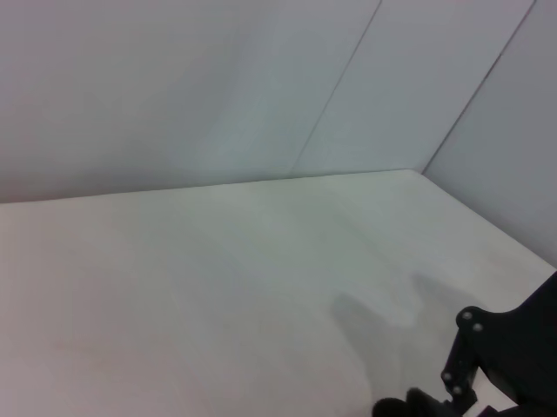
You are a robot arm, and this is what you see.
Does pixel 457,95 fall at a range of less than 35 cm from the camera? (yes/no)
no
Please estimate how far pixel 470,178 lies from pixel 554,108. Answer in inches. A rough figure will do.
around 6 in
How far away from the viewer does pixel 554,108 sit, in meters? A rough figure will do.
around 0.78 m
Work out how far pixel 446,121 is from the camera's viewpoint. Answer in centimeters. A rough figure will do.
around 85 cm
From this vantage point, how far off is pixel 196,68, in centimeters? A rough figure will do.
around 43 cm
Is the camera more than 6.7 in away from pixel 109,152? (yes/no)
yes
